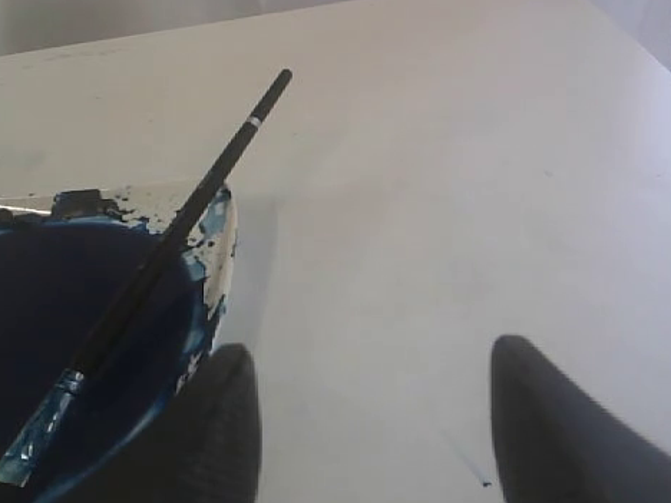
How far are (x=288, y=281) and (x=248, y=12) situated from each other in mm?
488

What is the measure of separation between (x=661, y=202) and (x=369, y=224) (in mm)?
161

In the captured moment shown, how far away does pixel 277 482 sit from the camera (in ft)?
0.947

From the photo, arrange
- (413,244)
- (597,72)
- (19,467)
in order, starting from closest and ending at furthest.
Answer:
(19,467), (413,244), (597,72)

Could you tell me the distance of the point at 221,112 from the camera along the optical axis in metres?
0.540

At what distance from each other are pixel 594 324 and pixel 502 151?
0.154 metres

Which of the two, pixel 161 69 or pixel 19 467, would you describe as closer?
pixel 19 467

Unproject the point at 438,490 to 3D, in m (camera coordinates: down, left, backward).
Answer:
(0.090, -0.039, -0.274)

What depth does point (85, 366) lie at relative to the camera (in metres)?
0.344

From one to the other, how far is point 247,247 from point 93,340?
9.6 cm

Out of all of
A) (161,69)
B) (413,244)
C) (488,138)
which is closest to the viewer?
(413,244)

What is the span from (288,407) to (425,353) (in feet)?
0.217

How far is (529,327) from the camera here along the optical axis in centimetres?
32.9

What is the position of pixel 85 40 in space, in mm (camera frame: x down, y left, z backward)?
(-232, 274, -777)

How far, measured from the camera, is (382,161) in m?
0.455

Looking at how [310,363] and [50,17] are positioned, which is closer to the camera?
[310,363]

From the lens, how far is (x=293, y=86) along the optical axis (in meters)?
0.557

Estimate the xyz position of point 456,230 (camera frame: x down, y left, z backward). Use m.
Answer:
(-0.012, -0.067, -0.391)

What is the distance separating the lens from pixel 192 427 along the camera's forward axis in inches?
3.64

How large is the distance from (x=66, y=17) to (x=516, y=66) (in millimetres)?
497

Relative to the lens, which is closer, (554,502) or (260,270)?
(554,502)

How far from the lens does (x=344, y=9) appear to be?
2.210ft

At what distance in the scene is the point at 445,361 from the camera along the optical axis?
0.321m
